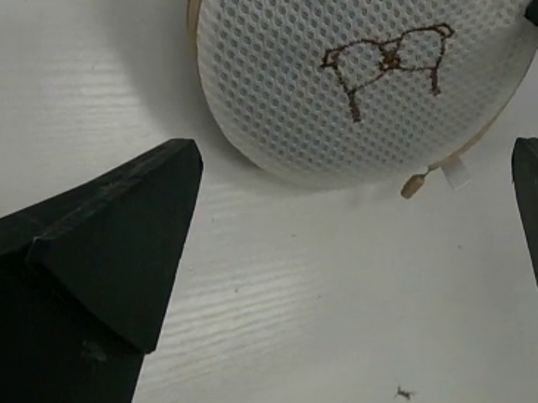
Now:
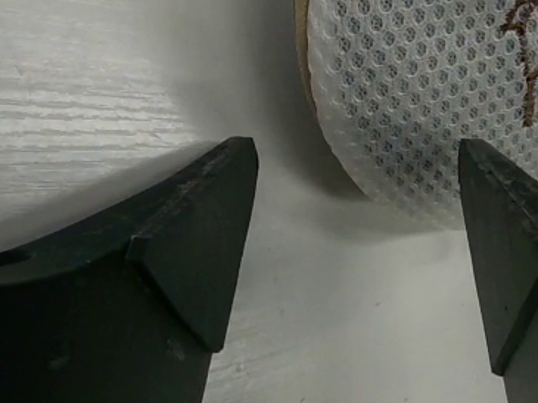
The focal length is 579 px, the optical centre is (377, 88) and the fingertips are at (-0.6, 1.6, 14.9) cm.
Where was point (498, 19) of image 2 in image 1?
[317, 62]
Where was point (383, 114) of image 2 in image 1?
[254, 122]
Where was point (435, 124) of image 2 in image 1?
[290, 126]
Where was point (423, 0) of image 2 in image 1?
[263, 58]
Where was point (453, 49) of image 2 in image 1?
[290, 82]
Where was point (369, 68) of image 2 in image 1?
[238, 98]
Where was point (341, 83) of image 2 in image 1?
[225, 107]
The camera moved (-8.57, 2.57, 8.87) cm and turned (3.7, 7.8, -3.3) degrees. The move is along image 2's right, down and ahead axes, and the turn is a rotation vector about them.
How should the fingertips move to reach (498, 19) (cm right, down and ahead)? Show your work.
Same point in image 1: (317, 62)
Lens distortion: small
With the camera's turn undone = (317, 62) rotated by (-3.7, -7.8, 3.3) degrees = (236, 93)
Shift in x = 236 − 498 = -262 px
Pixels from centre = 236 − 377 = -141 px
Depth = (focal length × move right − pixels from centre × move ahead) ÷ shift = (579 × (-8.57) − (-141) × 8.87) ÷ (-262) = (-4962.03 − (-1250.67)) ÷ (-262) = -3711.36 ÷ (-262) = 14.2 cm
Right of the camera = (x − centre x) × depth ÷ focal length = (498 − 377) × 14.2 ÷ 579 = 3.0 cm
Down from the camera = (y − centre y) × depth ÷ focal length = (19 − 88) × 14.2 ÷ 579 = -1.7 cm
From the fingertips = (right, down, depth) − fingertips = (3.0, -1.7, 14.2) − (-0.6, 1.6, 14.9) = (3.6, -3.3, -0.7) cm
Between the fingers? no
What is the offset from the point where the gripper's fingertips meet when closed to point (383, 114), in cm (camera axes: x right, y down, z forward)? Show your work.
Same point in image 1: (254, 122)
Lens distortion: small
With the camera's turn undone = (254, 122) rotated by (-3.7, -7.8, 3.3) degrees = (165, 152)
Shift in x = 165 − 383 = -218 px
Pixels from centre = 165 − 377 = -212 px
Depth = (focal length × move right − pixels from centre × move ahead) ÷ shift = (579 × (-8.57) − (-212) × 8.87) ÷ (-218) = (-4962.03 − (-1880.44)) ÷ (-218) = -3081.59 ÷ (-218) = 14.1 cm
Right of the camera = (x − centre x) × depth ÷ focal length = (383 − 377) × 14.1 ÷ 579 = 0.1 cm
Down from the camera = (y − centre y) × depth ÷ focal length = (114 − 88) × 14.1 ÷ 579 = 0.6 cm
From the fingertips = (right, down, depth) − fingertips = (0.1, 0.6, 14.1) − (-0.6, 1.6, 14.9) = (0.7, -1.0, -0.8) cm
Between the fingers? maybe
